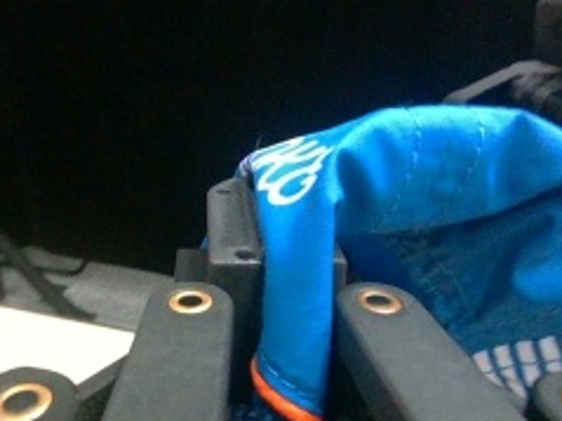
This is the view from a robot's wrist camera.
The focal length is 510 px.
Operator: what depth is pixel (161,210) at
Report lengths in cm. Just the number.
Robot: 149.8
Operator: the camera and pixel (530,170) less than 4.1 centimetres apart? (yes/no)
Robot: No
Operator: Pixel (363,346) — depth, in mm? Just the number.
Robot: 68
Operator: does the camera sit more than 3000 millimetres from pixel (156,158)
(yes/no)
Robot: No
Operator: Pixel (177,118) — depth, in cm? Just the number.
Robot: 135.5
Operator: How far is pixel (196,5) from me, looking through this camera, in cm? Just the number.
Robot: 121.8
